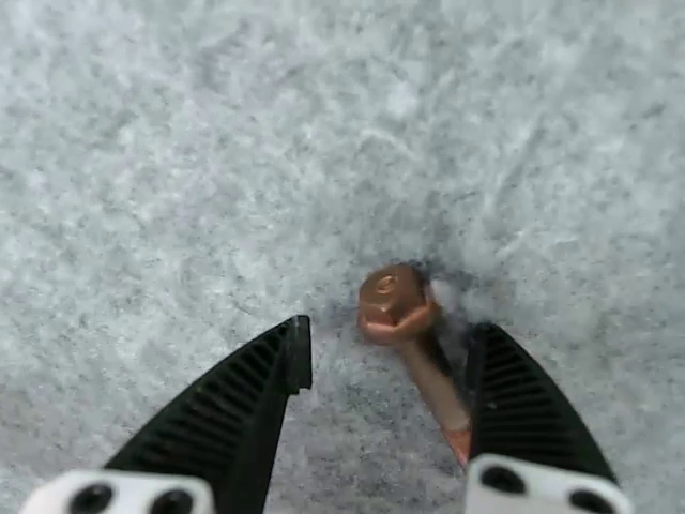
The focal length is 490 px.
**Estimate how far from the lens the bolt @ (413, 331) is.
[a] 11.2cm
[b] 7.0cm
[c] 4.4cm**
[a] 11.2cm

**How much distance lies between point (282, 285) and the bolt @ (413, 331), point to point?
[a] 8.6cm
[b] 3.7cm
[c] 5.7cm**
[b] 3.7cm

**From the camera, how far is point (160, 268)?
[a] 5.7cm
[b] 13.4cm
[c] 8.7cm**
[b] 13.4cm

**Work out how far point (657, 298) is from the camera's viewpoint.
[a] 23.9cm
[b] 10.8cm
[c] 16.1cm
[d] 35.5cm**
[b] 10.8cm

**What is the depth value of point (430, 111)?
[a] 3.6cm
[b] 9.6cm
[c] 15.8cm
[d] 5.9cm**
[b] 9.6cm

